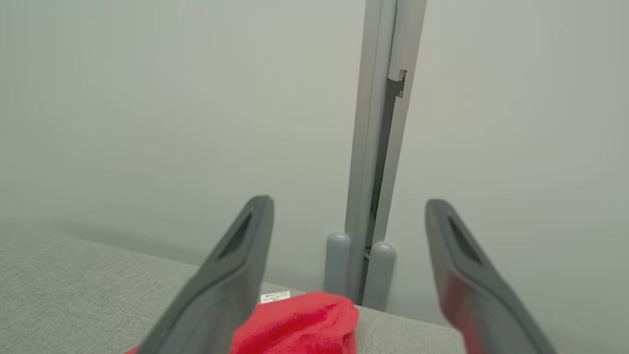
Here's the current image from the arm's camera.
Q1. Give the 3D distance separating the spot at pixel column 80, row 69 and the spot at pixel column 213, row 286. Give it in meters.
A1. 0.647 m

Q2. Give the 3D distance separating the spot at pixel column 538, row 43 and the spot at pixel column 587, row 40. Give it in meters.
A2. 0.048 m

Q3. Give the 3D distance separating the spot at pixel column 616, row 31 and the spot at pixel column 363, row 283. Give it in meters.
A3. 0.471 m

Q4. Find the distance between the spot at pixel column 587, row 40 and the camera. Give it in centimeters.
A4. 37.8 cm

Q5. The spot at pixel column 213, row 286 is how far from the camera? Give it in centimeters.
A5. 7.7 cm

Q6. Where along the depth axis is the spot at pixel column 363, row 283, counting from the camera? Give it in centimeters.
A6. 62.1 cm

